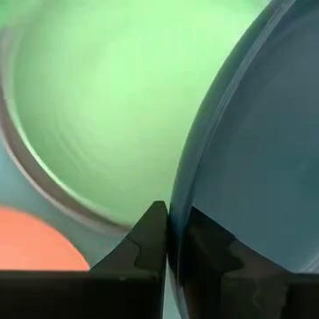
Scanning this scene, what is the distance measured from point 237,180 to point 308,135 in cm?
4.5

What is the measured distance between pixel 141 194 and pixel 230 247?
0.17 meters

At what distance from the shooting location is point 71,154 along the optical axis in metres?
0.23

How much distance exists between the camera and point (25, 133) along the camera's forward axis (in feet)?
0.71

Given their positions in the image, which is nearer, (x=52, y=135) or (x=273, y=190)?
(x=273, y=190)

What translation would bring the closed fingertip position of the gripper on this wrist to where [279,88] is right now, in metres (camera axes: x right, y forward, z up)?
(0.047, 0.014, 0.050)

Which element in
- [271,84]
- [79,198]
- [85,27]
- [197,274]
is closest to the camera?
[197,274]

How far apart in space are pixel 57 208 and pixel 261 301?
0.20 m

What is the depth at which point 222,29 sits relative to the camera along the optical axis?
0.948 ft

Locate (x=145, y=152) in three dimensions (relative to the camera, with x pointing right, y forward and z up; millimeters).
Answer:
(-12, 246, 6)

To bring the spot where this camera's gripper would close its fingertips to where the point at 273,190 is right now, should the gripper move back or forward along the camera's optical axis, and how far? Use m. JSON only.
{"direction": "forward", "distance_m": 0.031}

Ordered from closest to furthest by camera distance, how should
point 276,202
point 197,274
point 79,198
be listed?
point 197,274
point 276,202
point 79,198

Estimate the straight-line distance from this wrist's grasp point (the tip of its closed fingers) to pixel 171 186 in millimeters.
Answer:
132

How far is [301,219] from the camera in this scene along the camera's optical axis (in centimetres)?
15.4

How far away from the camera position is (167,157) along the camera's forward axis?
0.25 meters

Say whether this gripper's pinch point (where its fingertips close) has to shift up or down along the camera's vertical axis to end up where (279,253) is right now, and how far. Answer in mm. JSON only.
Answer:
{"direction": "down", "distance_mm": 28}

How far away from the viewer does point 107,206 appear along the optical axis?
218 millimetres

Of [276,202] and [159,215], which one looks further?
[276,202]

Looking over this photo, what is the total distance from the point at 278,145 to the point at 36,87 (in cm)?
18.8

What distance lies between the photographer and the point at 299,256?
159mm

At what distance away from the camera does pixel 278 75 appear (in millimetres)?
121

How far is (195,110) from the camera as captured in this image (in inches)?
10.65

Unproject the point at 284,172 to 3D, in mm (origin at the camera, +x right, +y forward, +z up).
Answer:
(59, 141, -6)

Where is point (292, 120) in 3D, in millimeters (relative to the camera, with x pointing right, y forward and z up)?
(60, 134, 17)

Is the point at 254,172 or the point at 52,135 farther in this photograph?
the point at 52,135

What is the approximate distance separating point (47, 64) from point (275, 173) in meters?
0.20

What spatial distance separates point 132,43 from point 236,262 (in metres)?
0.25
